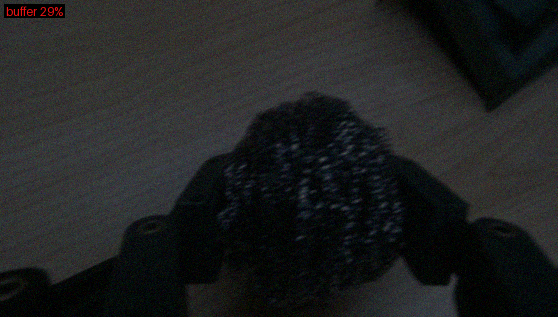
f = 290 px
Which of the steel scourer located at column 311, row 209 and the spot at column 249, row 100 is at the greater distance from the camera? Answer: the spot at column 249, row 100
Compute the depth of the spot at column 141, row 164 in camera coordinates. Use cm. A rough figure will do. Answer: roughly 13 cm
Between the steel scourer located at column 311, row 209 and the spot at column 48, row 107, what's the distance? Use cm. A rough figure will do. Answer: roughly 14 cm
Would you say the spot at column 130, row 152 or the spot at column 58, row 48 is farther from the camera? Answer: the spot at column 58, row 48
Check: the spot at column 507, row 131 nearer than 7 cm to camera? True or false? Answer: false
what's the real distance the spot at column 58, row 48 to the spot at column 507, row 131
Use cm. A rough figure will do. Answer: roughly 24 cm
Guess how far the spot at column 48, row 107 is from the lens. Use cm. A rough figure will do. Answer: roughly 14 cm
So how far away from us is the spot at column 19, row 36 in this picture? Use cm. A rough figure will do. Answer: roughly 15 cm
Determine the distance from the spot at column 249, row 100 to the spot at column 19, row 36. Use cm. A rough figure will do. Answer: roughly 13 cm
